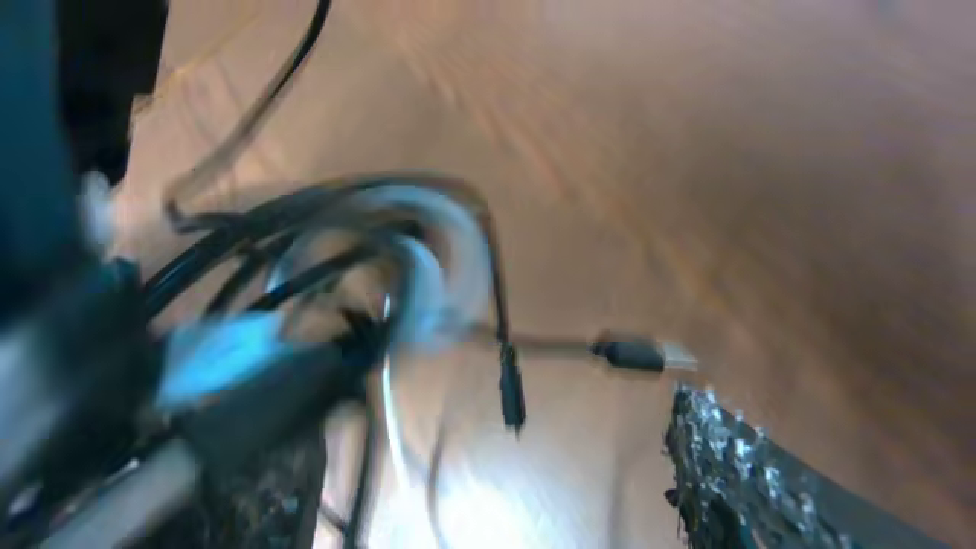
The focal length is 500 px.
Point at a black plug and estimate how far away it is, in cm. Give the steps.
Position in the image: (510, 383)
Edges: (507, 343), (515, 431)
Span in the image = √((515 − 507)² + (431 − 343)²) = 88 px
Real span ≈ 5.5 cm
Depth = focal length × real span / span in the image = 500 × 5.5 / 88 = 31.2 cm
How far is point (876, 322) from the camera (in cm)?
24.1
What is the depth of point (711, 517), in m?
0.064
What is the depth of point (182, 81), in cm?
78.1
